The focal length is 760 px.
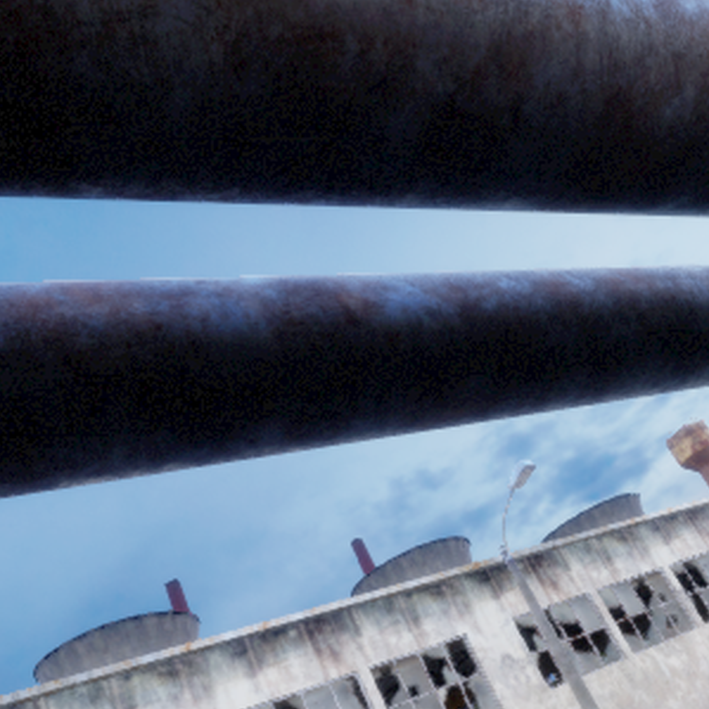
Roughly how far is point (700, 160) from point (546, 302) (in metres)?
0.84

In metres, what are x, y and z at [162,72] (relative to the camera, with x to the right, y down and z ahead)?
(-0.31, -0.44, 1.36)

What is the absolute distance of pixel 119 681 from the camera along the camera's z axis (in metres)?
18.5

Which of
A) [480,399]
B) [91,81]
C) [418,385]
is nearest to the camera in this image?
[91,81]

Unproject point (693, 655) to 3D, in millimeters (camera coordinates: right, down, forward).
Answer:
(12346, 10959, 25683)

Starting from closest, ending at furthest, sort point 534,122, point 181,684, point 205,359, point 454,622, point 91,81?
point 91,81, point 534,122, point 205,359, point 181,684, point 454,622

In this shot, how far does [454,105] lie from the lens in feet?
5.50

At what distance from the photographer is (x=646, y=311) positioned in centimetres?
316

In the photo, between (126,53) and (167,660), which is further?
(167,660)

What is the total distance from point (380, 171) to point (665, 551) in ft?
101

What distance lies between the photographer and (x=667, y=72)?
197cm

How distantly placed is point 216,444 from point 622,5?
4.94 feet

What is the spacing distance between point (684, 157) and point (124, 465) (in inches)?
68.0

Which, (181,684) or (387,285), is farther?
(181,684)

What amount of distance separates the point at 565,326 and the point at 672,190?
0.77 meters

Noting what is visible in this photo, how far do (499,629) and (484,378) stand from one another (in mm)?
23114

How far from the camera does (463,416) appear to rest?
2787mm

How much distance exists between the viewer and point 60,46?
4.18 ft

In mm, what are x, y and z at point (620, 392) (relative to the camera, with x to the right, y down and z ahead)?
(1130, 183, 3229)

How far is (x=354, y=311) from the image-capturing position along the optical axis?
2.47 m

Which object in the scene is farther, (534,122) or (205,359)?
(205,359)

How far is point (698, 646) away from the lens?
26.1 meters

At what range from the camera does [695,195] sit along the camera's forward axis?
7.55 ft
